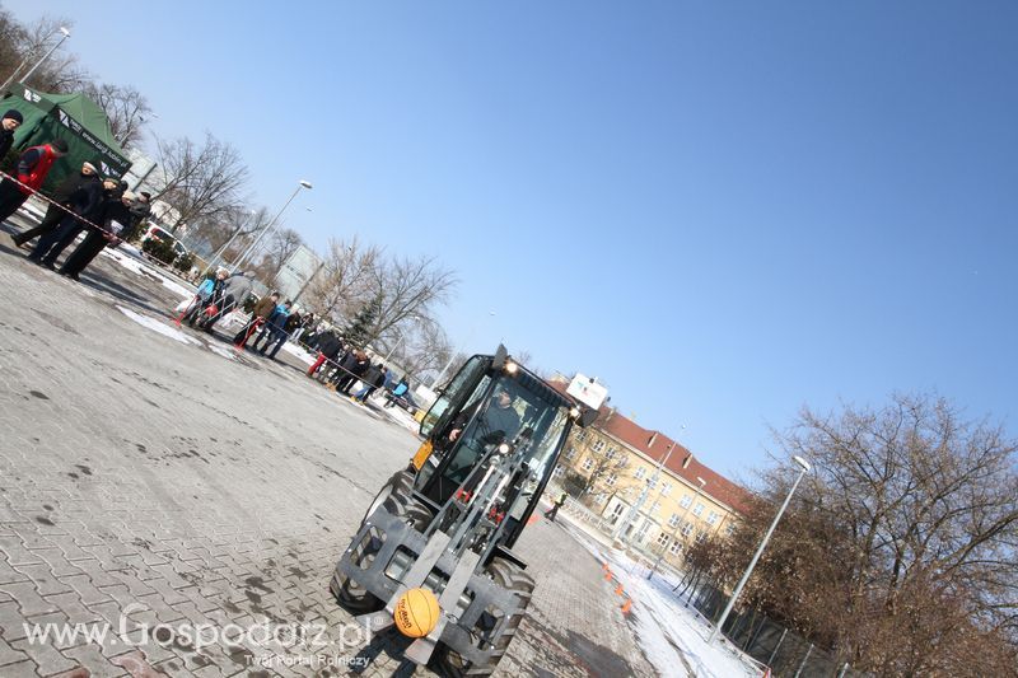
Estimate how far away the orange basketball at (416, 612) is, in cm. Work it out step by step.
Edge pixels: (417, 587), (417, 639)
True span ~ 31.5 cm
Apparent span = 639 - 587 = 52 px
Focal length ~ 530 px
Depth = focal length * true span / apparent span = 530 * 31.5 / 52 = 321.1 cm
